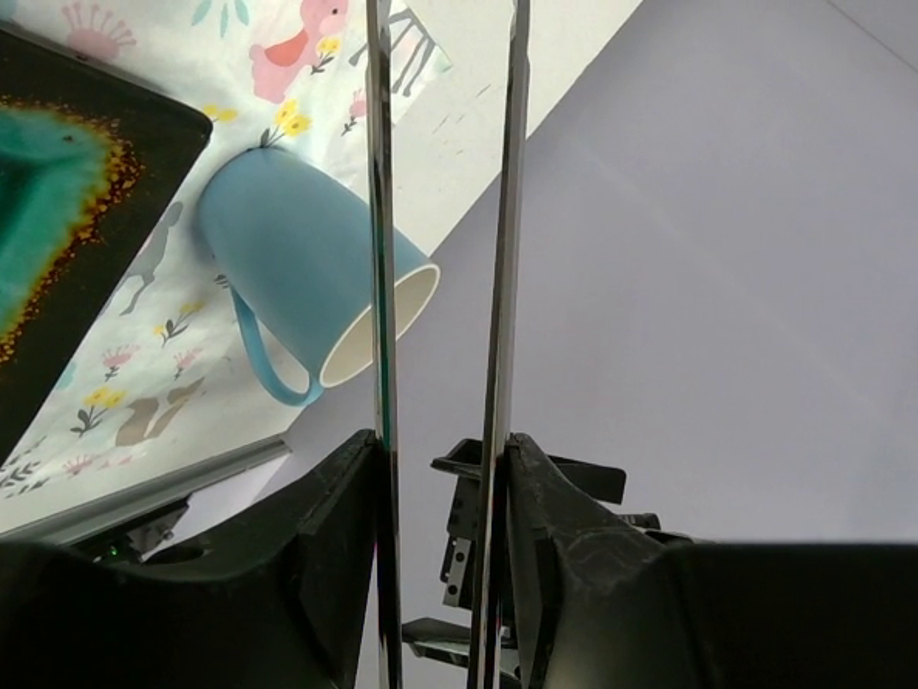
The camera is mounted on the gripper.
<question>How far across, left or right, is the teal square plate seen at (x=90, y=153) from the jaws? A rough figure will do.</question>
<answer>124 mm to the left</answer>
<question>What's the along-axis gap between the gripper tips and the teal square plate? A rough figure will do.</question>
<answer>107 mm</answer>
<question>Which way to the blue cup from the tool tip, left or right?</question>
<answer>left</answer>
<question>How much more forward travel do the fingers need to be level with the blue cup? A rough figure will do.</question>
<answer>144 mm</answer>
